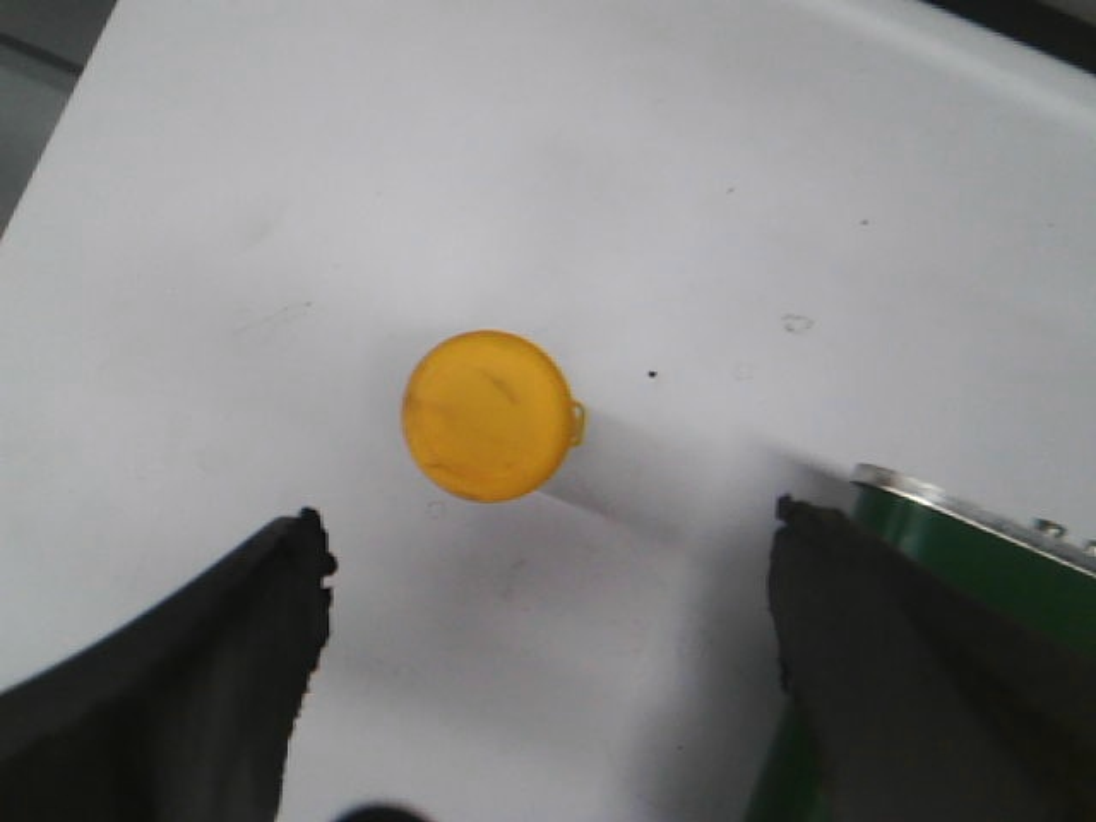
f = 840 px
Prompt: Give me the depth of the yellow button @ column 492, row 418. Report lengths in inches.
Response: around 7.2 in

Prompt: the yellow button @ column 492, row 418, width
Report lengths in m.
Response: around 0.038 m

